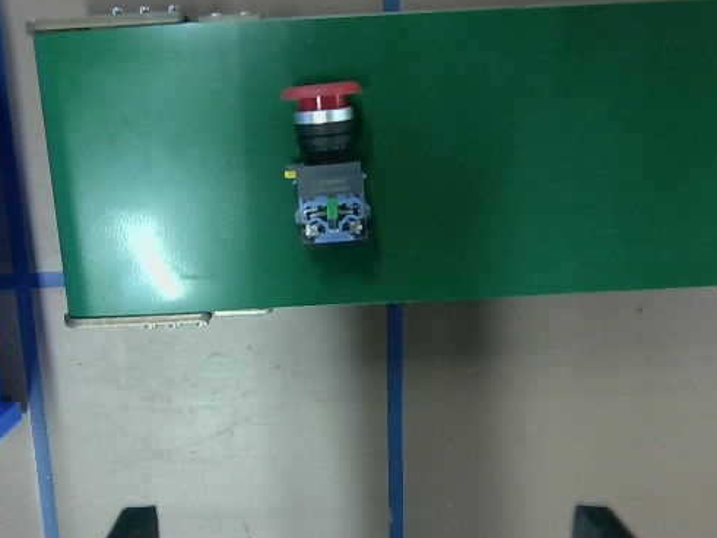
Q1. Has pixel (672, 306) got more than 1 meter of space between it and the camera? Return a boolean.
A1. false

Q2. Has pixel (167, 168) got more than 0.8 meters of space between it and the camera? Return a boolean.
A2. false

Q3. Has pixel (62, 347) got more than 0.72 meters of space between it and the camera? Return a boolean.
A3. false

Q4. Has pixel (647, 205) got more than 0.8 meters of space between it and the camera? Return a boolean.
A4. false

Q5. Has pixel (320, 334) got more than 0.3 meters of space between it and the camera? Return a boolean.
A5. true

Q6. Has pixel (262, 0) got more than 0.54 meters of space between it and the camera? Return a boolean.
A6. false

